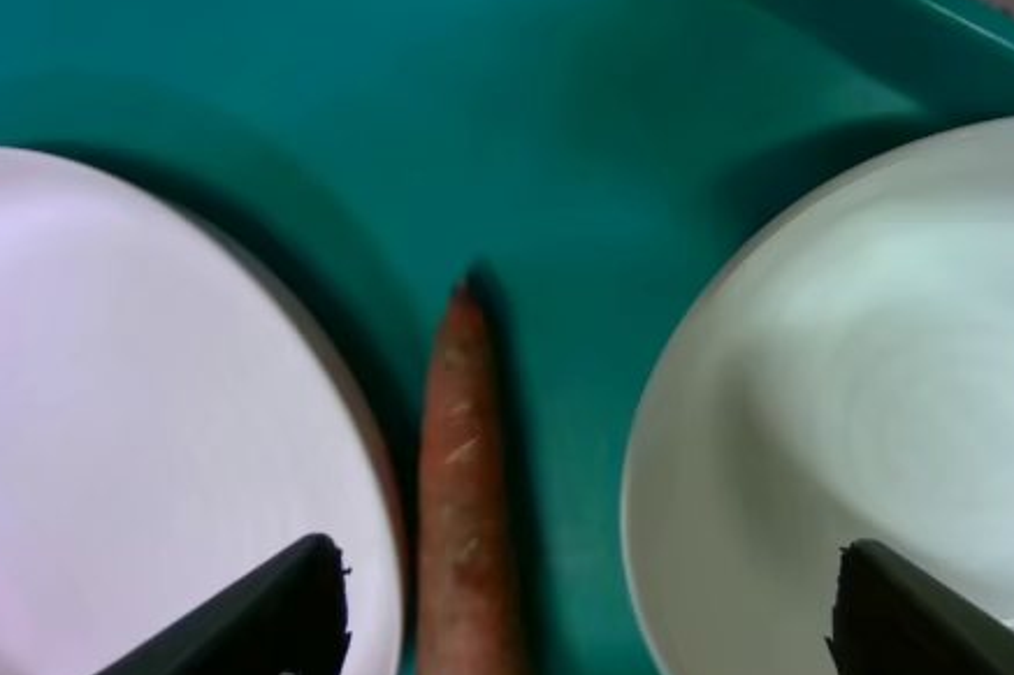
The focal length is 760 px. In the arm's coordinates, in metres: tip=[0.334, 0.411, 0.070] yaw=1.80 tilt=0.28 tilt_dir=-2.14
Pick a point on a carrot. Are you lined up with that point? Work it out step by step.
Carrot: pixel (472, 655)
Going straight down, the gripper lands at: (611, 507)
Error right in the image ≈ -0.034 m
Error up in the image ≈ -0.053 m
Image right, in the arm's axes = (cos(yaw), sin(yaw)) = (cos(1.80), sin(1.80)) = (-0.227, 0.974)
Image up, in the arm's axes = (-sin(yaw), cos(yaw)) = (-0.974, -0.227)
Move = error right × image right + error up × image up = -0.034 × (-0.227, 0.974) + (-0.053) × (-0.974, -0.227) = (0.059, -0.021) m
Goal = tip + move = (0.334, 0.411) + (0.059, -0.021) = (0.393, 0.390) m
Distance to move = √(0.059² + (-0.021)²) = 0.063 m
Lined up (within 0.02 m)? 0.063 ≥ 0.02, so no
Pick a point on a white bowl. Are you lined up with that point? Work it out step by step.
White bowl: pixel (994, 374)
Going straight down, the gripper lands at: (611, 507)
Error right in the image ≈ 0.064 m
Error up in the image ≈ 0.012 m
Image right, in the arm's axes = (cos(yaw), sin(yaw)) = (cos(1.80), sin(1.80)) = (-0.227, 0.974)
Image up, in the arm's axes = (-sin(yaw), cos(yaw)) = (-0.974, -0.227)
Move = error right × image right + error up × image up = 0.064 × (-0.227, 0.974) + 0.012 × (-0.974, -0.227) = (-0.026, 0.060) m
Goal = tip + move = (0.334, 0.411) + (-0.026, 0.060) = (0.308, 0.471) m
Distance to move = √((-0.026)² + 0.060²) = 0.065 m
Lined up (within 0.02 m)? 0.065 ≥ 0.02, so no
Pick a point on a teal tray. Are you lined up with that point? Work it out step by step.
Teal tray: pixel (534, 82)
Going straight down, the gripper lands at: (611, 507)
Error right in the image ≈ -0.026 m
Error up in the image ≈ 0.065 m
Image right, in the arm's axes = (cos(yaw), sin(yaw)) = (cos(1.80), sin(1.80)) = (-0.227, 0.974)
Image up, in the arm's axes = (-sin(yaw), cos(yaw)) = (-0.974, -0.227)
Move = error right × image right + error up × image up = -0.026 × (-0.227, 0.974) + 0.065 × (-0.974, -0.227) = (-0.057, -0.040) m
Goal = tip + move = (0.334, 0.411) + (-0.057, -0.040) = (0.277, 0.371) m
Distance to move = √((-0.057)² + (-0.040)²) = 0.070 m
Lined up (within 0.02 m)? 0.070 ≥ 0.02, so no
